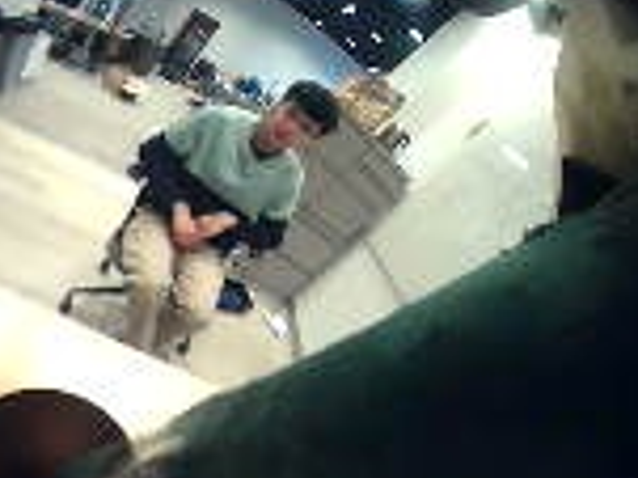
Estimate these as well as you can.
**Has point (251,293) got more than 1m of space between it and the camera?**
yes

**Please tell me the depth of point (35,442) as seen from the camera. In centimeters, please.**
It's about 11.2cm away.

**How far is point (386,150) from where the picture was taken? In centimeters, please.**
Somewhere near 234.2cm.

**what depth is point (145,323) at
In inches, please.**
I'd estimate 36.8in.

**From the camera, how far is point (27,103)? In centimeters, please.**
It's 219.0cm away.

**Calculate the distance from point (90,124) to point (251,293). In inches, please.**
About 94.8in.

